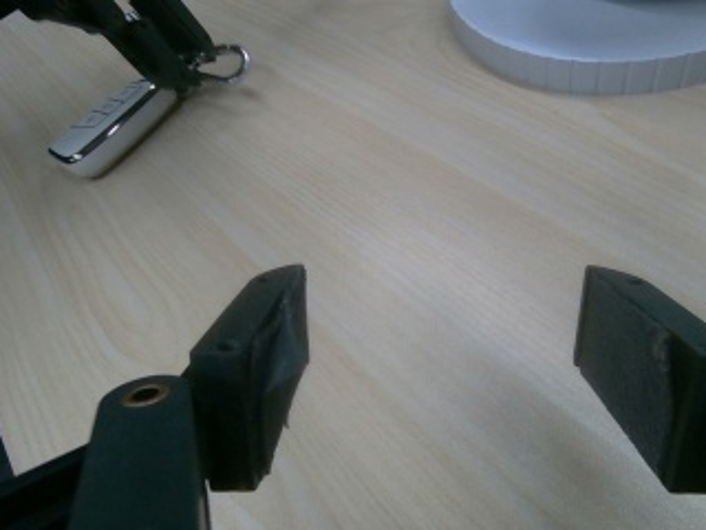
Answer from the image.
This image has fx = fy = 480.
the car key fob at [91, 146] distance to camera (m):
0.234
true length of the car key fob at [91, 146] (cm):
6.0
